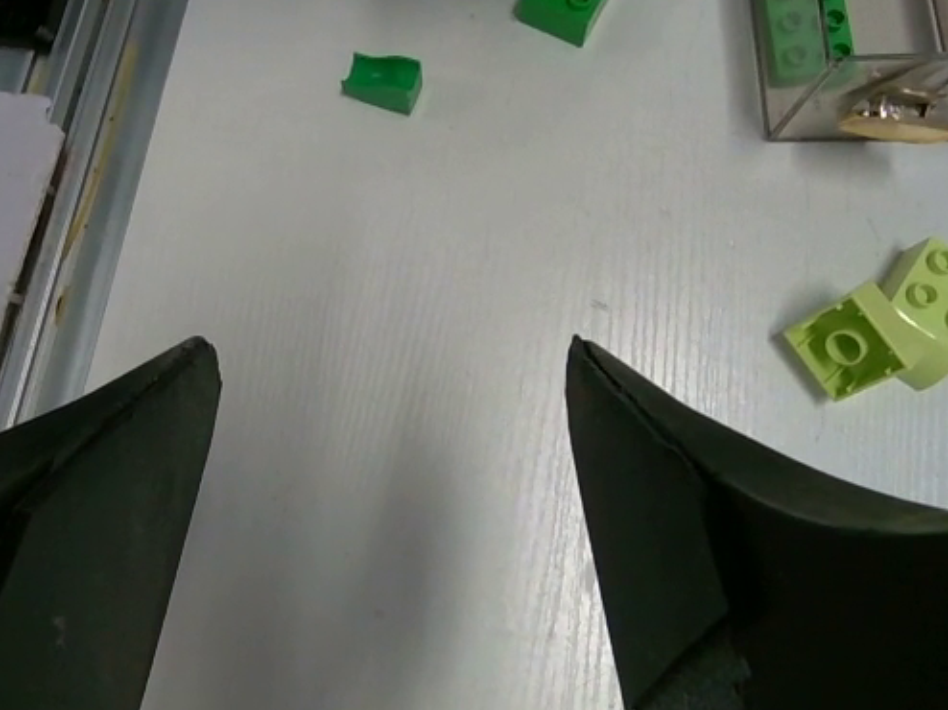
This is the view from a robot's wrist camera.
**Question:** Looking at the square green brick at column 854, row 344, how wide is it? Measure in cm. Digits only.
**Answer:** 3.6

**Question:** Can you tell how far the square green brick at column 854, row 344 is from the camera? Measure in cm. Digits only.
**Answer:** 27.1

